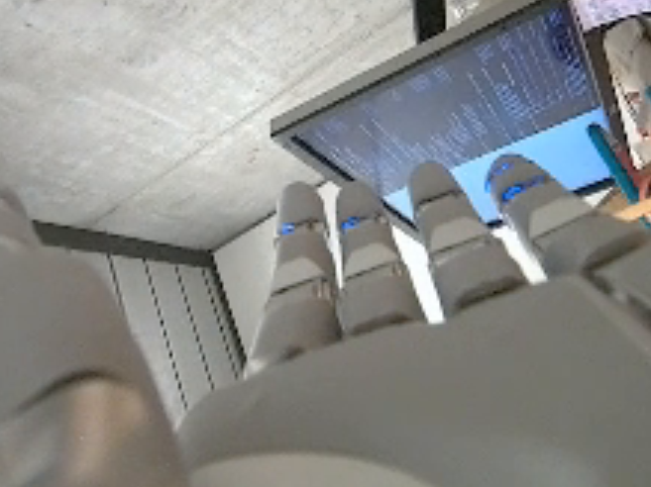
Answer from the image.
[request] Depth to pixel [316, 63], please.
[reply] 1.84 m from the camera.
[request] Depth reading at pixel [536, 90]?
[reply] I'd say 0.84 m.
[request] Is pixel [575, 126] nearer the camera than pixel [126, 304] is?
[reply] yes
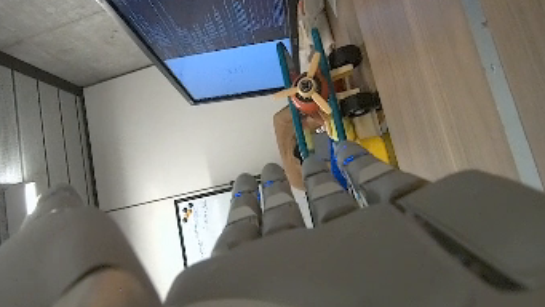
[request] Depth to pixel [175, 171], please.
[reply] 2.29 m from the camera.
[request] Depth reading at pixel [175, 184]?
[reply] I'd say 2.28 m.
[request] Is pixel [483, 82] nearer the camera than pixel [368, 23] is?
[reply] yes
